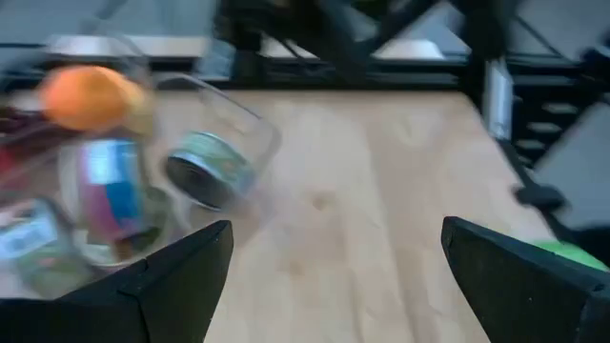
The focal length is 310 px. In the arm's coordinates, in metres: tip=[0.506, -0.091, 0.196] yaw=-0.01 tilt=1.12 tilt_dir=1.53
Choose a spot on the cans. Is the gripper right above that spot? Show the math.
Cans: at (206, 171)
Going straight down, the gripper lands: below the picture
Gap right in the picture ~ -0.095 m
Gap up in the picture ~ 0.133 m
Picture right, in the arm's axes = (cos(yaw), sin(yaw)) = (cos(-0.01), sin(-0.01)) = (1.000, -0.010)
Picture up, in the arm's axes = (-sin(yaw), cos(yaw)) = (0.010, 1.000)
Move = gap right * picture right + gap up * picture up = -0.095 * (1.000, -0.010) + 0.133 * (0.010, 1.000) = (-0.094, 0.134) m
Goal = tip + move = (0.506, -0.091) + (-0.094, 0.134) = (0.412, 0.043) m
Distance to move = sqrt((-0.094)**2 + 0.134**2) = 0.164 m
Lined up (within 0.02 m)? 0.164 >= 0.02, so no
